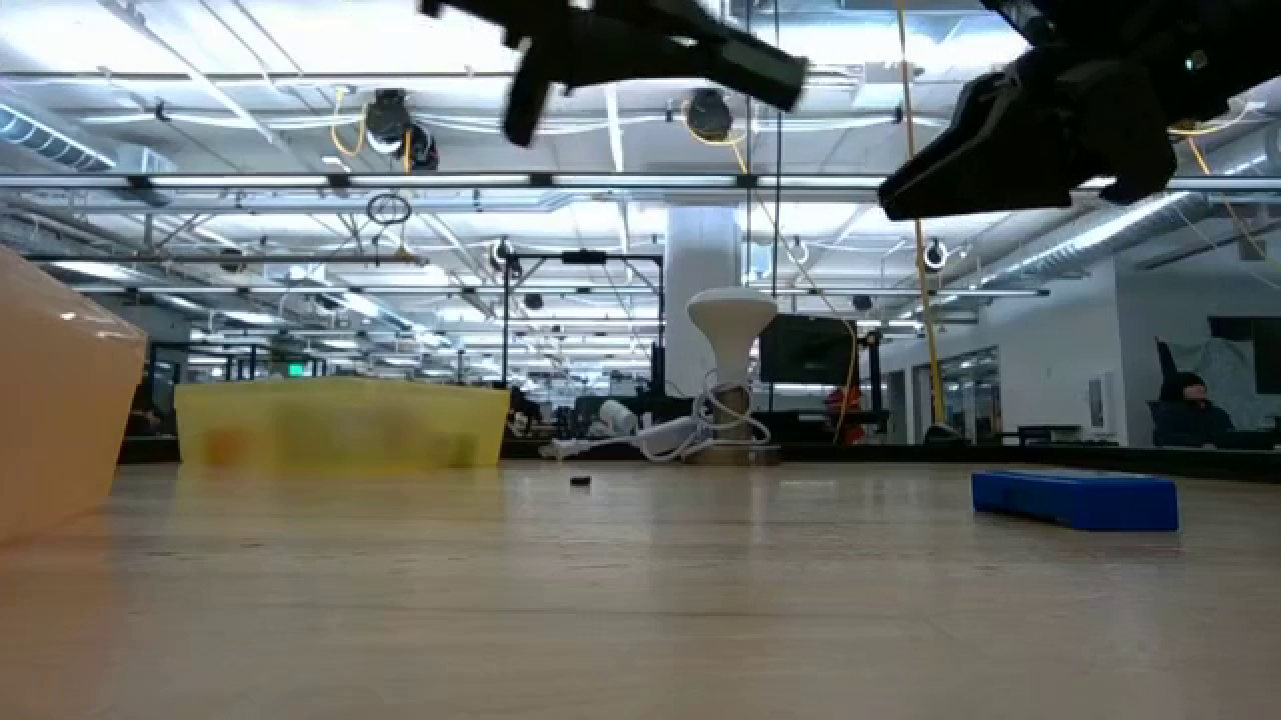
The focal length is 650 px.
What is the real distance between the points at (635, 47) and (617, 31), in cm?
1.4
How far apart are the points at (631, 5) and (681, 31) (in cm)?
3.0
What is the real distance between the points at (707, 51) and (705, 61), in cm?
0.8
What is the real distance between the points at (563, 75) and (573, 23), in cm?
2.5
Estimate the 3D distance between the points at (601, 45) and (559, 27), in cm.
2.7
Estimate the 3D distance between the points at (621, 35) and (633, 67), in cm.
2.1
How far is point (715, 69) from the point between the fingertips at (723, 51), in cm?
0.9
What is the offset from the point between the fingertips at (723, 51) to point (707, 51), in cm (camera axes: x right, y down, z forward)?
-0.8, -0.3, 0.6
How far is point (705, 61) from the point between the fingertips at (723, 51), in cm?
1.0
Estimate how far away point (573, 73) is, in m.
0.341
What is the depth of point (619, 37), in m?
0.335
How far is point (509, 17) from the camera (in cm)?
31.1
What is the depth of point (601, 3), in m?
0.294
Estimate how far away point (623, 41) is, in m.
0.335
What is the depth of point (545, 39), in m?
0.344
